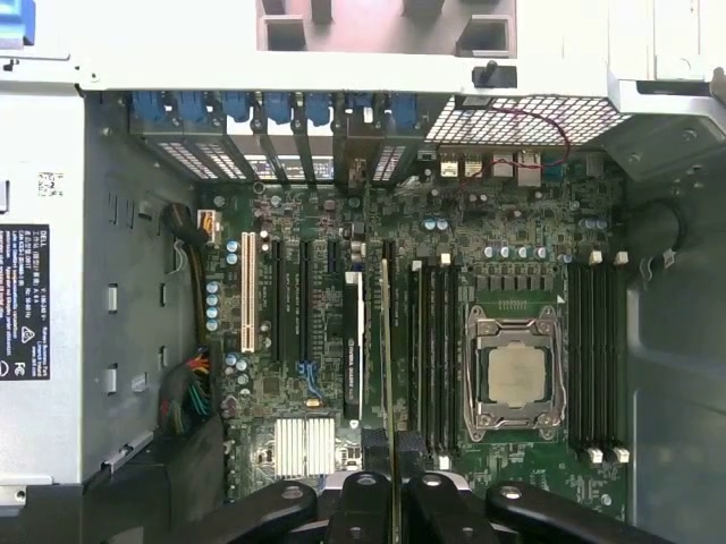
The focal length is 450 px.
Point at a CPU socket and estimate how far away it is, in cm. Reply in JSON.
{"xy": [513, 356], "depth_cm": 33.6}
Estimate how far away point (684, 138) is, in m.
0.240
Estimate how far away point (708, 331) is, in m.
0.274
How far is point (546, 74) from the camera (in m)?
0.193
